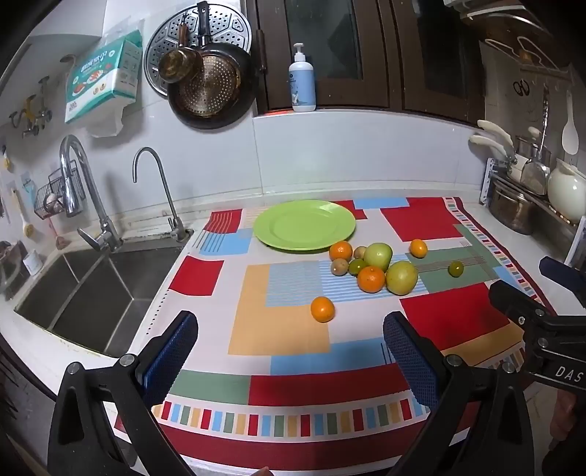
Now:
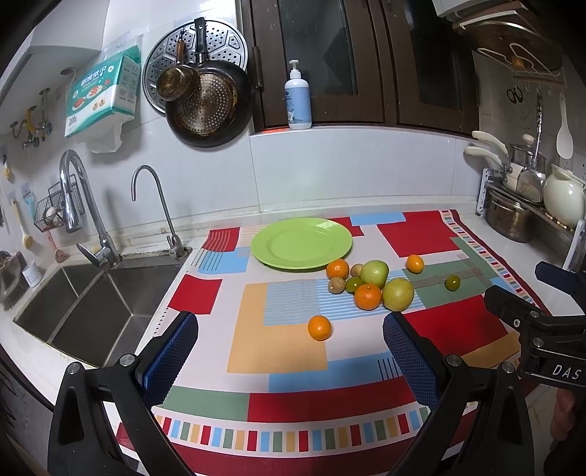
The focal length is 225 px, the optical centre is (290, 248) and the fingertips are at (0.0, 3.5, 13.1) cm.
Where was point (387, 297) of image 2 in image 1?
[390, 280]
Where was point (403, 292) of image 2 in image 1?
[407, 276]
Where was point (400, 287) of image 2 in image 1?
[403, 270]
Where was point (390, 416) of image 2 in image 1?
[393, 401]
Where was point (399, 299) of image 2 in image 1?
[402, 282]
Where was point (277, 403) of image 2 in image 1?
[279, 386]
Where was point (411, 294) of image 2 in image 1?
[415, 278]
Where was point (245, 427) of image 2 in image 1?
[246, 410]
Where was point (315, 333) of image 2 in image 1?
[318, 315]
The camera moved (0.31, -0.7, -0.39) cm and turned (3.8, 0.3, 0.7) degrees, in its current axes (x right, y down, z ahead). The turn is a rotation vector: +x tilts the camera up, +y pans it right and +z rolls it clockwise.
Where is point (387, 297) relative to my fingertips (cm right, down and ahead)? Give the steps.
Match in image 1: (390, 280)
Lens distortion: small
With the camera's turn undone = (390, 280) rotated by (-3.8, -0.3, -0.7) degrees = (390, 294)
Shift in x = 390 - 387 = 3 px, too small to triangulate
Depth by eye ≈ 29.8 cm
Right of the camera ≈ 13.9 cm
Down from the camera ≈ 7.0 cm
Offset = (right, down, depth) - fingertips = (13.9, 7.0, 29.8) - (0.0, 3.5, 13.1) = (13.9, 3.5, 16.7) cm
Between the fingers? no
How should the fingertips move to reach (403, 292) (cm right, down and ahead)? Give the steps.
Match in image 1: (407, 276)
Lens distortion: too large to triangulate
Depth by eye ≈ 28.7 cm
Right of the camera ≈ 16.1 cm
Down from the camera ≈ 6.3 cm
Offset = (right, down, depth) - fingertips = (16.1, 6.3, 28.7) - (0.0, 3.5, 13.1) = (16.1, 2.8, 15.6) cm
Between the fingers? no
